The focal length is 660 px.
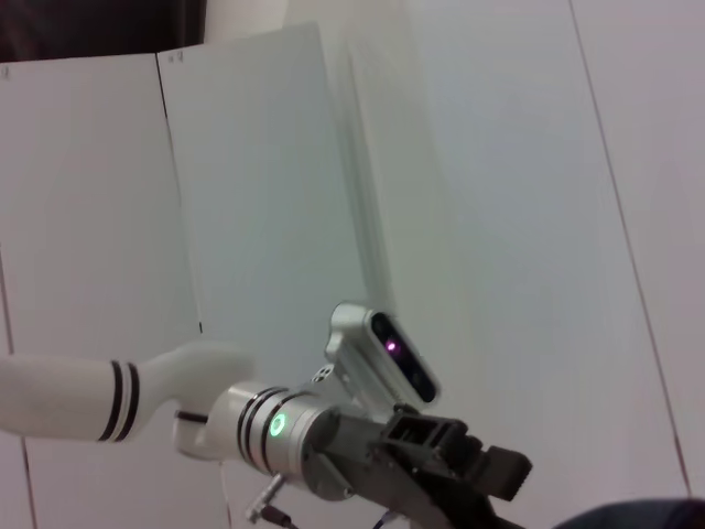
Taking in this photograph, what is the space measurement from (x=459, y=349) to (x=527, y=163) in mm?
374

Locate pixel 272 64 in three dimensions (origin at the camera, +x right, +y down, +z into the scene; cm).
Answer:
(-19.8, -45.9, 152.1)

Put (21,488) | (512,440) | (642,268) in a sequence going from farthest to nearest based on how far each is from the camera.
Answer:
(21,488) > (512,440) > (642,268)

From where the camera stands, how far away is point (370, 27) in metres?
1.305

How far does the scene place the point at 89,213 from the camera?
1435 millimetres

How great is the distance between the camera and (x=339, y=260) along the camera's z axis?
4.744 ft

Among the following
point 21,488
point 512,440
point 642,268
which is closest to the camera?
point 642,268

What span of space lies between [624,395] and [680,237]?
190 mm

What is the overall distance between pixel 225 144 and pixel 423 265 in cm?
57.7

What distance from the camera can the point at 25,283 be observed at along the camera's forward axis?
1392 millimetres

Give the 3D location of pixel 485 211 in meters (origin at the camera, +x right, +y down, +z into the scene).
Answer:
(0.175, -0.078, 0.932)

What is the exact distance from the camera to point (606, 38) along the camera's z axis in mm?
648

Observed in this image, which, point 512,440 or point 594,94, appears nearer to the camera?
point 594,94

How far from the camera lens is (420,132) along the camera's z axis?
1.126m

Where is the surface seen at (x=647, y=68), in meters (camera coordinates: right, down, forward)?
(0.256, -0.177, 0.601)

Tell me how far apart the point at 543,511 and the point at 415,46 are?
0.731 meters

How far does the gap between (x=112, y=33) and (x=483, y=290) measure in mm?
4306

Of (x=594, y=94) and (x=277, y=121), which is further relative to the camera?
(x=277, y=121)

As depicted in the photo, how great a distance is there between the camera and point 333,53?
1.584m

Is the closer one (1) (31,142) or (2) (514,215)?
(2) (514,215)

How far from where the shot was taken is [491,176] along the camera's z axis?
902 mm

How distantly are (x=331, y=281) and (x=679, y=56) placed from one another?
37.69 inches

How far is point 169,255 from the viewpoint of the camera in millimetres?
1438
